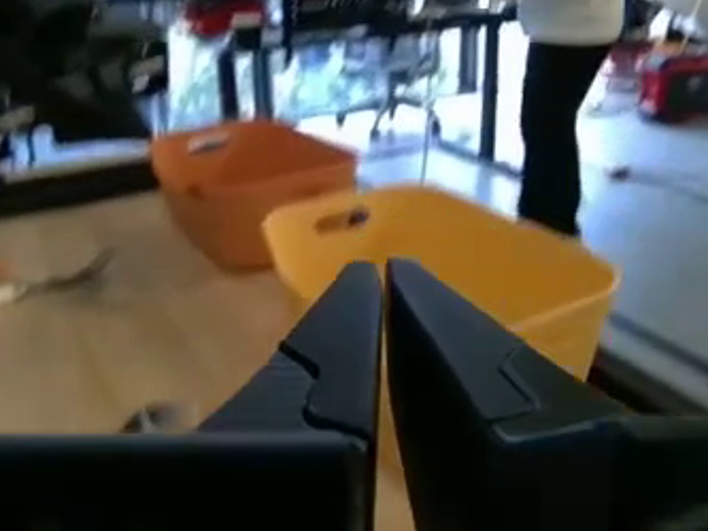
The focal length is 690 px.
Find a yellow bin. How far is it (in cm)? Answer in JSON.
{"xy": [530, 277], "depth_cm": 43.7}
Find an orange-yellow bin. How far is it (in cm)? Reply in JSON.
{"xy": [239, 168], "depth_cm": 74.4}
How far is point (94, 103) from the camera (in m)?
0.51
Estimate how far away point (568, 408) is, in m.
0.06
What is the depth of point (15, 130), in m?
0.50
